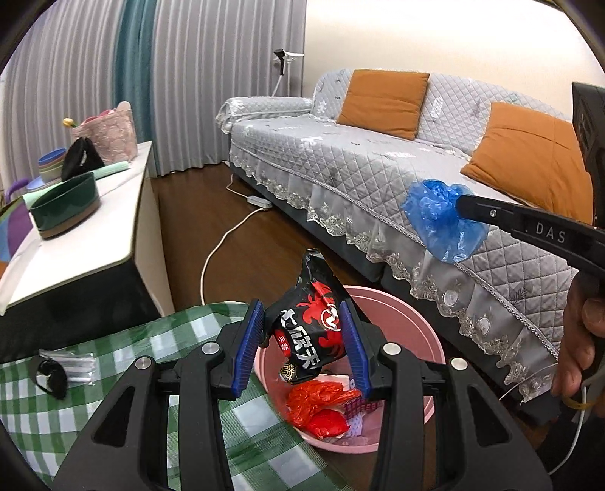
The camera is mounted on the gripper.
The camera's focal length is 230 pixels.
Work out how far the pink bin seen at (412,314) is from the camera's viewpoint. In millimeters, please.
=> 316
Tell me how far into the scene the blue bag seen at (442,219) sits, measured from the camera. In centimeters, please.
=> 14.4
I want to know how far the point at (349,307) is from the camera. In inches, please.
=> 4.1
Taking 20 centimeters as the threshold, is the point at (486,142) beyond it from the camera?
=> Yes
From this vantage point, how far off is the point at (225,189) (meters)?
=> 1.423
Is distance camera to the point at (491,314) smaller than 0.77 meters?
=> Yes
